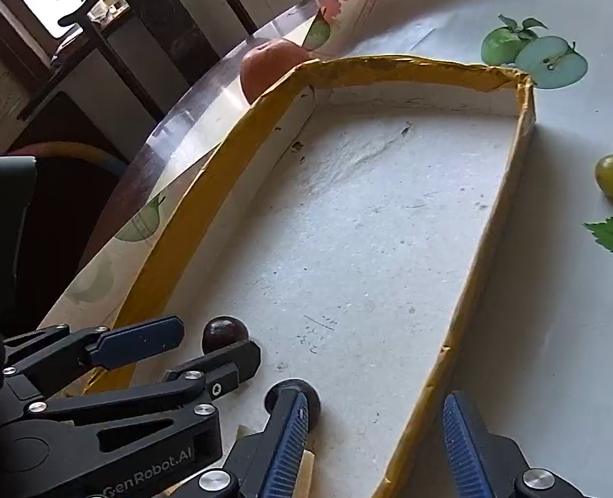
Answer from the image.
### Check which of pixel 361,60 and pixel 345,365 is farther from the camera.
pixel 361,60

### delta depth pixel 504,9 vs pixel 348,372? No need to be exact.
4in

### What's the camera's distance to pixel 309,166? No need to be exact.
12in

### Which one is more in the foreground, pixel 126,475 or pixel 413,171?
pixel 126,475

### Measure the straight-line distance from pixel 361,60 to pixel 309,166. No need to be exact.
4in

